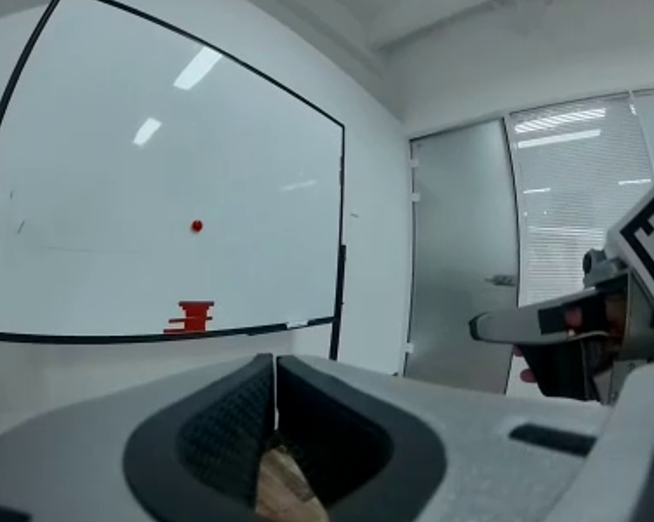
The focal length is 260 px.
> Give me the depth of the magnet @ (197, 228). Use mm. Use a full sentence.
The magnet @ (197, 228) appears at a camera distance of 641 mm.
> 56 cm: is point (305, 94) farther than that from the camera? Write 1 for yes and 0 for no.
1
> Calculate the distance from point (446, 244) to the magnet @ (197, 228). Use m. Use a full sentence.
Taking depth into account, point (446, 244) and the magnet @ (197, 228) are 2.165 m apart.
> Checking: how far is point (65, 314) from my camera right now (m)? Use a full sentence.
Point (65, 314) sits 0.393 m from the camera.
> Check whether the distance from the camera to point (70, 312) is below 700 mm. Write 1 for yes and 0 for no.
1
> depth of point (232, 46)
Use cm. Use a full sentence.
The estimated depth of point (232, 46) from the camera is 97.2 cm.
